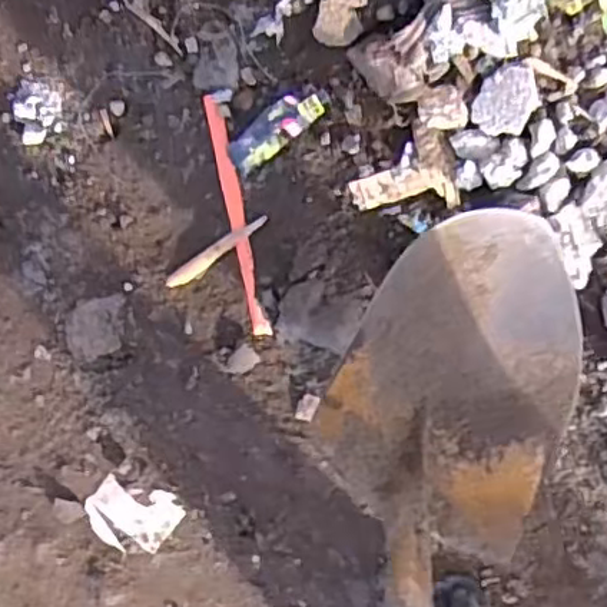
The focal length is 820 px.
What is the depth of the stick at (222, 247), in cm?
90.2
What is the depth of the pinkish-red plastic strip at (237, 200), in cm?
89.8
